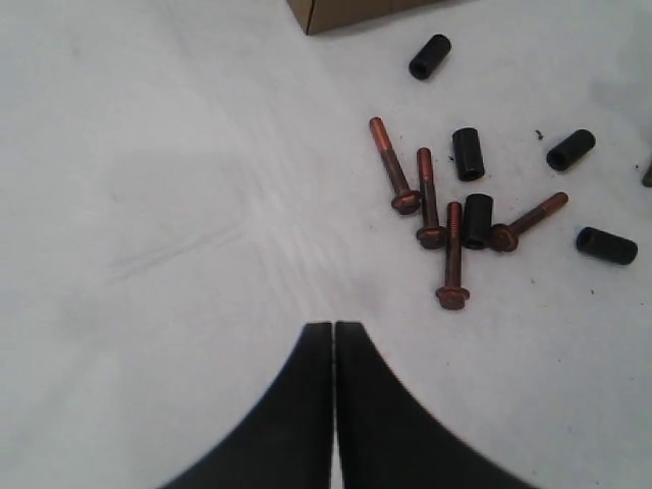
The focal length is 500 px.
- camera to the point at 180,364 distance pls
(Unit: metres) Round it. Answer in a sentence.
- In this image, the depth of the point at 180,364 is roughly 0.27 m.
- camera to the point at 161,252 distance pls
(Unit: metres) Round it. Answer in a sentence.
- In this image, the depth of the point at 161,252 is roughly 0.29 m.
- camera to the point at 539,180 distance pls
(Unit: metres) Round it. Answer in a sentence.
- In this image, the depth of the point at 539,180 is roughly 0.36 m.
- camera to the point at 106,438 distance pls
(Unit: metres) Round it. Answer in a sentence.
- In this image, the depth of the point at 106,438 is roughly 0.25 m.
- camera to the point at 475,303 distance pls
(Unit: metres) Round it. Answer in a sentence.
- In this image, the depth of the point at 475,303 is roughly 0.31 m.
